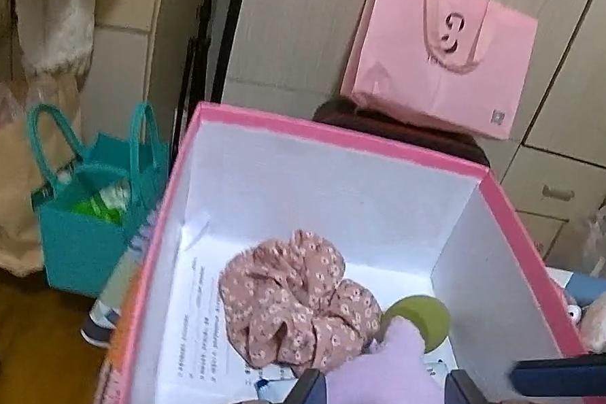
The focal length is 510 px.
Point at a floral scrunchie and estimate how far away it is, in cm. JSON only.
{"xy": [294, 306], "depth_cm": 28.7}
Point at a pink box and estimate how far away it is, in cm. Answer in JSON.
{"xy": [334, 132], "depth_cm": 31.2}
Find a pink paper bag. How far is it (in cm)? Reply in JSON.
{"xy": [443, 41], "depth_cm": 83.8}
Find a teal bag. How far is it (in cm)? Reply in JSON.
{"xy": [96, 224], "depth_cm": 75.0}
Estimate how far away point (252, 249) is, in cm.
35.4
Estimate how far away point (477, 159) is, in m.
0.951
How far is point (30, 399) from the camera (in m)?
0.810
